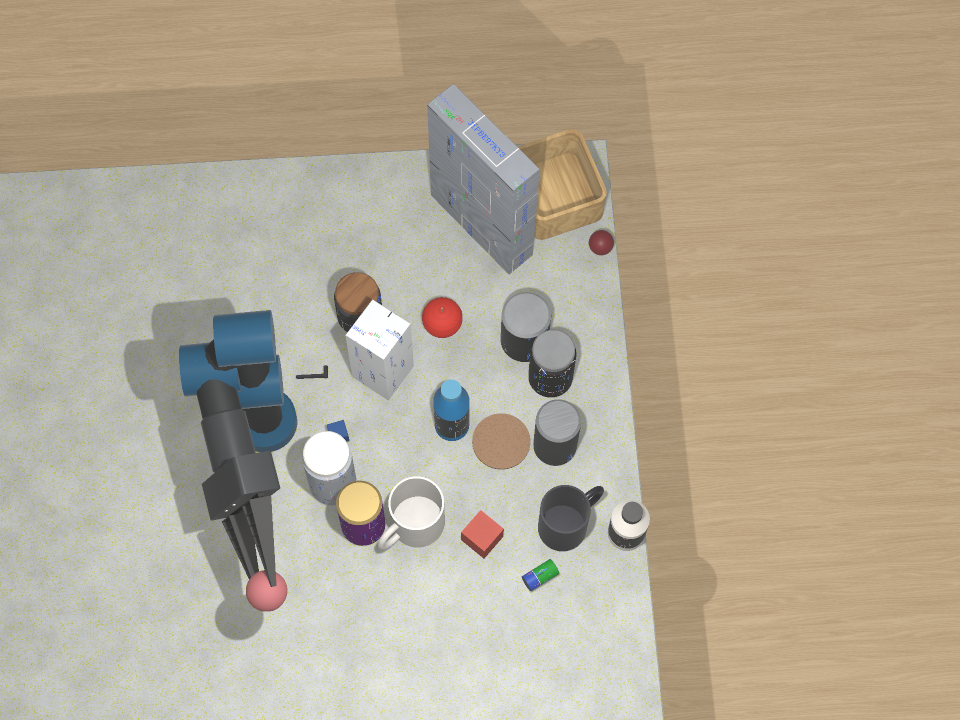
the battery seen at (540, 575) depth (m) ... 2.77
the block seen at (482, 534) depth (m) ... 2.77
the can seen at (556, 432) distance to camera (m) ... 2.74
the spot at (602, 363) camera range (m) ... 2.91
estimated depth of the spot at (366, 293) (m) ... 2.85
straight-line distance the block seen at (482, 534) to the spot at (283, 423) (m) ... 0.34
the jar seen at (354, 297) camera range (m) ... 2.84
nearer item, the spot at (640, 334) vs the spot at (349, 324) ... spot at (349, 324)
